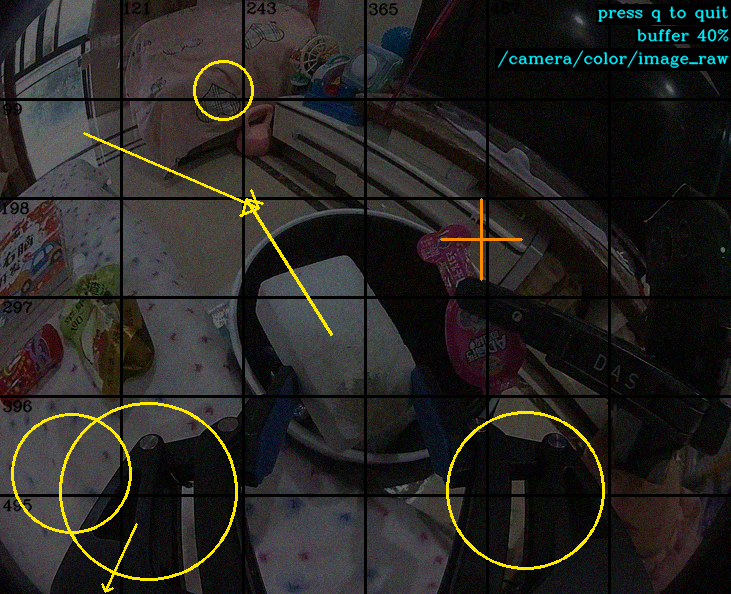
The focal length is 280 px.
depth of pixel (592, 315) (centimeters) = 70.5
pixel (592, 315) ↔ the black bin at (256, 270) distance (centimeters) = 103.7
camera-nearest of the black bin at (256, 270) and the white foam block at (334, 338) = white foam block
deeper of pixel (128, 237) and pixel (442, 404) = pixel (128, 237)
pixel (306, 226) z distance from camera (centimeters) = 22.4
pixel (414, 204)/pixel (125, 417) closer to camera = pixel (125, 417)
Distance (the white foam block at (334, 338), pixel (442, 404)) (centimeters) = 4.9
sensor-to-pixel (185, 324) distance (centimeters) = 17.8
